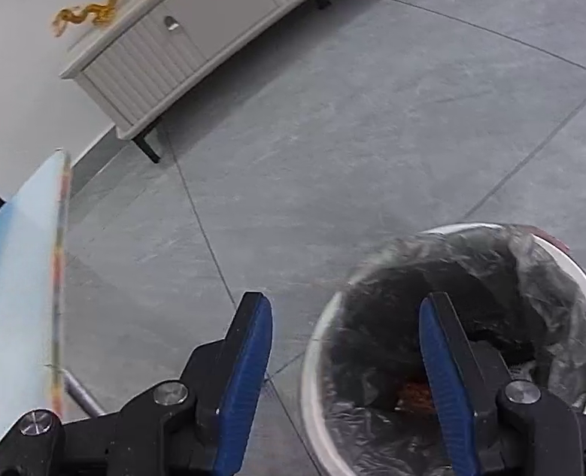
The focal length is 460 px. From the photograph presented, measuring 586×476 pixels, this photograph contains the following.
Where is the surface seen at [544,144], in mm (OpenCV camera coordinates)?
(423, -153, 689)

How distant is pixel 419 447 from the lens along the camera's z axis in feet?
1.13

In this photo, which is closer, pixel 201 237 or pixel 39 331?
pixel 39 331

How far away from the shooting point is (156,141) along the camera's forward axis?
146.9 centimetres

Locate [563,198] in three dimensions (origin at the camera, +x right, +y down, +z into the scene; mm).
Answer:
(411, -53, 621)

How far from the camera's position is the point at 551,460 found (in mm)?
62

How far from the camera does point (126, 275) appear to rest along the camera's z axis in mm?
1136

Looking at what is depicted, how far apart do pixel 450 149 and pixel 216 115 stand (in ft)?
2.56

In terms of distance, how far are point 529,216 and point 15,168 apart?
1.66 m

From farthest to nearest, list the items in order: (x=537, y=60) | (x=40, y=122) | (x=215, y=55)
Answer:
(x=40, y=122), (x=215, y=55), (x=537, y=60)

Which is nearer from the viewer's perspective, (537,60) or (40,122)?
(537,60)

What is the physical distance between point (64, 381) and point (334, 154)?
0.79m

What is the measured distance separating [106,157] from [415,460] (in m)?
1.58

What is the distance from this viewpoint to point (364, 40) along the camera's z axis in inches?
45.74

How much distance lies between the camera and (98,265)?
4.064ft

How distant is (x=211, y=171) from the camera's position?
117.9 centimetres

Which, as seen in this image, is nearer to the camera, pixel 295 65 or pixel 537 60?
pixel 537 60

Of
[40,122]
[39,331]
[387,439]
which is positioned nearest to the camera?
[39,331]

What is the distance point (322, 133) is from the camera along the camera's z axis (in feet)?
3.35

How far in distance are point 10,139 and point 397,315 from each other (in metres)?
1.57

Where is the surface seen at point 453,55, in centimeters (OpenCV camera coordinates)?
(35.7, -40.9, 94.0)

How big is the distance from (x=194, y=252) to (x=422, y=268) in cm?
73.5

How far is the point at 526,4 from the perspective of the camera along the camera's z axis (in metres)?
0.90
